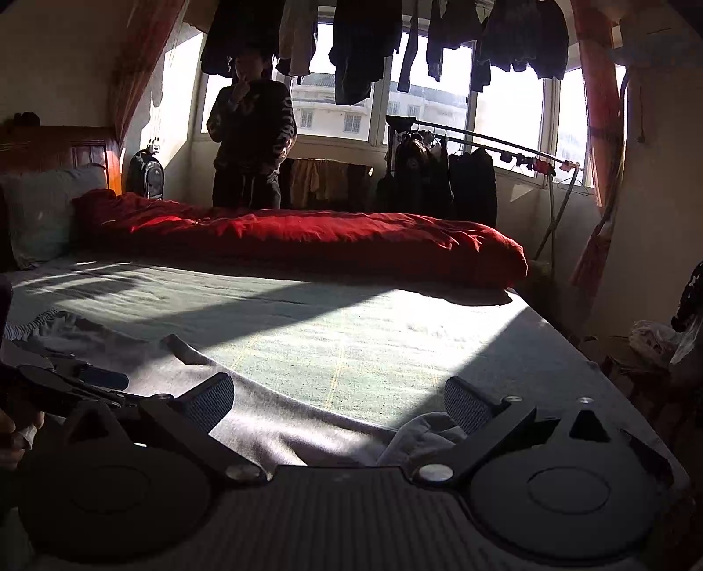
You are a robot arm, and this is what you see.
Input: how far away is point [555, 101] from the camera in this shot
A rough figure will do. Don't use digits.
Output: two hundred two centimetres
Input: how far away is point [331, 99] from the camera in this shot
A rough figure will do. Don't use digits.
Output: two hundred twenty-four centimetres
Input: how far away is point [364, 105] from the camera in this shot
A rough figure will do. Don't use digits.
Output: two hundred twenty-nine centimetres
Input: how far away is point [515, 314] from the camera in this shot
A rough figure will do. Don't use digits.
Output: eighty-three centimetres
Input: how far away is point [337, 525] from the camera in this shot
A rough figure will do. Don't use digits.
Output: four centimetres
Input: how far away is point [445, 59] from the camera in this shot
A rough figure will do. Don't use digits.
Output: two hundred four centimetres
Input: What's the depth of point [606, 395] in this frame? A rough figure will do. Don't use digits.
Output: forty-nine centimetres
